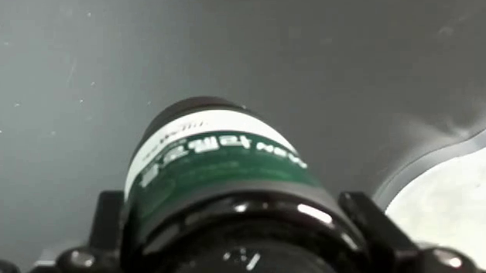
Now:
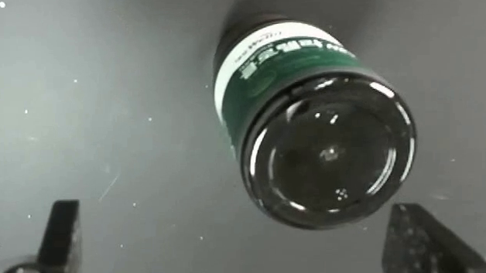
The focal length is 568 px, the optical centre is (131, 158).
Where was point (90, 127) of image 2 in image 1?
[47, 30]
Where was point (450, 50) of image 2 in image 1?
out of view
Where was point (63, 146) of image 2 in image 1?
[30, 48]
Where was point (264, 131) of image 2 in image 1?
moved
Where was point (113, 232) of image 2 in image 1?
[82, 110]
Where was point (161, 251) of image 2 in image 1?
[121, 120]
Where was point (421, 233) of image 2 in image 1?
on the gripper
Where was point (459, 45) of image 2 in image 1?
out of view
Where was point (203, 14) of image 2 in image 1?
out of view
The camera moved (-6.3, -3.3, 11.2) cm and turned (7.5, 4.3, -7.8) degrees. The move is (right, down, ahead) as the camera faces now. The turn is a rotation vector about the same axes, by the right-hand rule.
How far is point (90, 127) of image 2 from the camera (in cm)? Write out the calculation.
Match in image 1: (47, 30)
Lens distortion: small
Corrected for the turn = (47, 30) rotated by (-7.5, -4.3, 7.8) degrees = (18, 92)
Disparity in x = 18 - 90 = -72 px
Pixels from centre = 18 - 131 = -113 px
Depth = (focal length × move right - pixels from centre × move ahead) / disparity = (568 × (-6.3) - (-113) × 11.2) / (-72) = (-3578.4 - (-1265.6)) / (-72) = -2312.8 / (-72) = 32.1 cm
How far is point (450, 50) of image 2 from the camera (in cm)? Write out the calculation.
Match in image 1: out of view, so can't triangulate
Depth by eye ≈ 31.2 cm
